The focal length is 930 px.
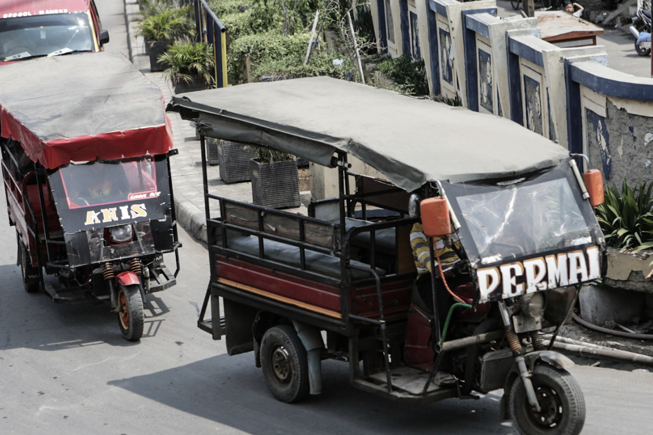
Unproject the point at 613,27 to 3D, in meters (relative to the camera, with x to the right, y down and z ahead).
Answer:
(6.72, -4.46, 22.11)

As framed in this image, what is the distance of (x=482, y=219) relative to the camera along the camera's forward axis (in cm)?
580

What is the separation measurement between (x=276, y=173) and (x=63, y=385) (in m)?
5.07

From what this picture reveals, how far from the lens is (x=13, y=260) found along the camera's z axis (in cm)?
1164

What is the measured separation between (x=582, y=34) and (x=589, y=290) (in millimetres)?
6000

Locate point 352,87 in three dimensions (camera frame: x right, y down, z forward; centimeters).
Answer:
(22, -111, 798)

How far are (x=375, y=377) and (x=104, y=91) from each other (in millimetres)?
5284

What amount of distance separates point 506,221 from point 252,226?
229cm

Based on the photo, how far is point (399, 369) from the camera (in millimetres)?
6524

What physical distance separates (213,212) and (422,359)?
257 inches

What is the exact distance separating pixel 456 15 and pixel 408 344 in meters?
7.80

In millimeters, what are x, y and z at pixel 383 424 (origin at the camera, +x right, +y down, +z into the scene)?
(407, 1492, 6689)

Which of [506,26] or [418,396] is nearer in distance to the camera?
[418,396]

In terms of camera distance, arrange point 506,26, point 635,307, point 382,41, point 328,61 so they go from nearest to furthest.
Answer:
point 635,307
point 506,26
point 328,61
point 382,41

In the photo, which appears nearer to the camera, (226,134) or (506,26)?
(226,134)

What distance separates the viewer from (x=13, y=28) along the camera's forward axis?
17.0m

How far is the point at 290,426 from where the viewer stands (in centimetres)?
675

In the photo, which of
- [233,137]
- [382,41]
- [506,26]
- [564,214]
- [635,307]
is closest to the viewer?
[564,214]

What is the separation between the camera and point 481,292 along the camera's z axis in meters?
5.62

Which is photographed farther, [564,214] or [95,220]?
[95,220]

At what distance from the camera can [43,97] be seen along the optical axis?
10.1 meters

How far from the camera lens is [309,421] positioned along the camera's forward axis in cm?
682

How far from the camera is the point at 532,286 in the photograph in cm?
581
